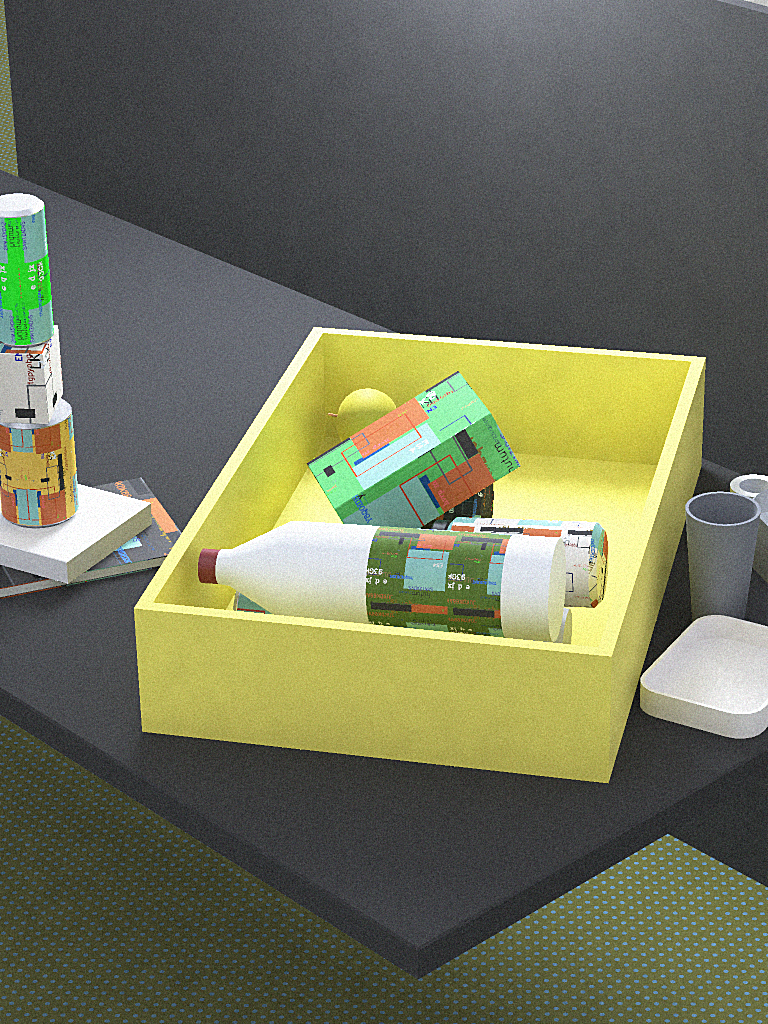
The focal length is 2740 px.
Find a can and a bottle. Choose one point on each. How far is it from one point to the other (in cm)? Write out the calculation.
Can: pixel (24, 273), depth ≈ 248.0 cm
Bottle: pixel (401, 578), depth ≈ 228.7 cm
Difference across the image ≈ 43.5 cm
Depth difference = 248.0 - 228.7 = 19.3 cm
Distance = √(difference across the image² + depth difference²) = √(43.5² + 19.3²) = 47.6 cm
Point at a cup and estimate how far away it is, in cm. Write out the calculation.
Pixel: (721, 552)
Edges: (722, 492), (727, 615)
Size in pixels = √((727 - 722)² + (615 - 492)²) = 123 px
Actual size ≈ 11.0 cm
Depth = focal length × actual size / size in pixels = 2740 × 11.0 / 123 = 245.0 cm
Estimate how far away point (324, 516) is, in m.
2.671
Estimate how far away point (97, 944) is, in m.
3.194
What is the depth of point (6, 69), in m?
6.134
